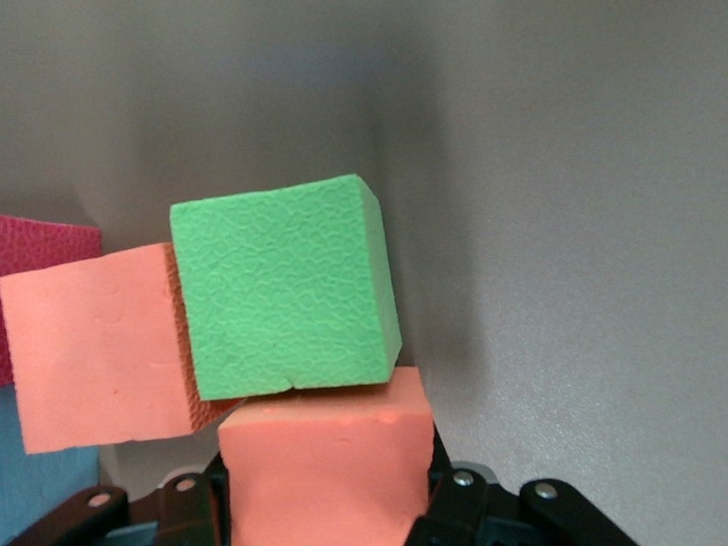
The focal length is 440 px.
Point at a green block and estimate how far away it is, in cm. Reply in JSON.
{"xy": [284, 267], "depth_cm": 12.2}
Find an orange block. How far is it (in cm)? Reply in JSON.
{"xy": [99, 341], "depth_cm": 13.1}
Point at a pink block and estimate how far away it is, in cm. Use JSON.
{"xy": [327, 465], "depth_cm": 12.2}
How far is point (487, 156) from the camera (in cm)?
17.5
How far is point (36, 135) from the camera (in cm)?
20.3
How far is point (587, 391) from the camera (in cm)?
17.1
